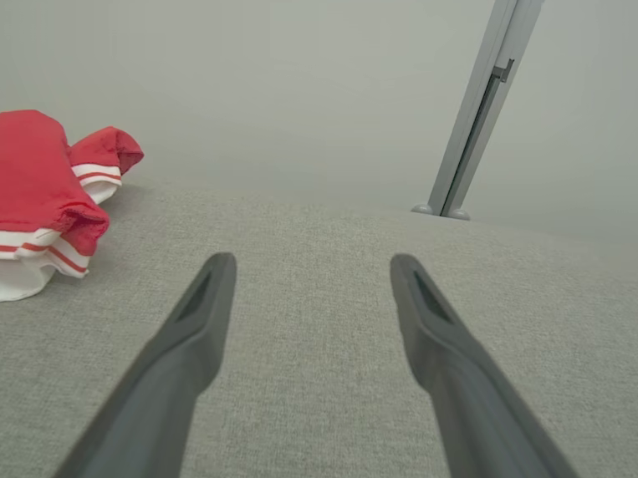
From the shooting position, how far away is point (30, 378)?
8.03 inches

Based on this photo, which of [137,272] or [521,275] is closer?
[137,272]

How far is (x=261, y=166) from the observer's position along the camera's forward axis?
724 millimetres

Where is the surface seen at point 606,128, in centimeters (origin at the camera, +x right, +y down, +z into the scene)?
(47.2, -18.2, 65.3)

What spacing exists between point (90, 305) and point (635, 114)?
79.5cm

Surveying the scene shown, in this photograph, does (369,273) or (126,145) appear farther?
(126,145)

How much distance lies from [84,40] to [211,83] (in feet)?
0.683

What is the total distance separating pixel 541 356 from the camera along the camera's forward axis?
261 mm

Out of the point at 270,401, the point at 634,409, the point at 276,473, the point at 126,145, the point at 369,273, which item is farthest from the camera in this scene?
the point at 126,145

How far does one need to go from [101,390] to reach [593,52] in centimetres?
74.6

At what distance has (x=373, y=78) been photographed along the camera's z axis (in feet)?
2.079

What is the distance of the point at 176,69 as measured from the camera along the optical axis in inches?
25.58

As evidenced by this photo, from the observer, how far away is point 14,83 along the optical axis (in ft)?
2.237

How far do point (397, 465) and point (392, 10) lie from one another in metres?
0.592

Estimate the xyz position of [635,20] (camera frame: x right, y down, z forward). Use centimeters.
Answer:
(46.3, -32.0, 57.0)

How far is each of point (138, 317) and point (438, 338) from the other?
0.215m

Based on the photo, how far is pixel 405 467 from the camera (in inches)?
7.52

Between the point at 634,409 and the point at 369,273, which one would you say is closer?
the point at 634,409

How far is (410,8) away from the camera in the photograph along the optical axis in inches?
22.88

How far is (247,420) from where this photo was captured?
7.85 inches

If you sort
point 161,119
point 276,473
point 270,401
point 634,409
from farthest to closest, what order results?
point 161,119 → point 634,409 → point 270,401 → point 276,473

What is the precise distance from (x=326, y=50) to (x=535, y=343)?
0.515 meters

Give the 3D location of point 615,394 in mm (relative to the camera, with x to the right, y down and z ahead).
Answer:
(181, 96, 243)
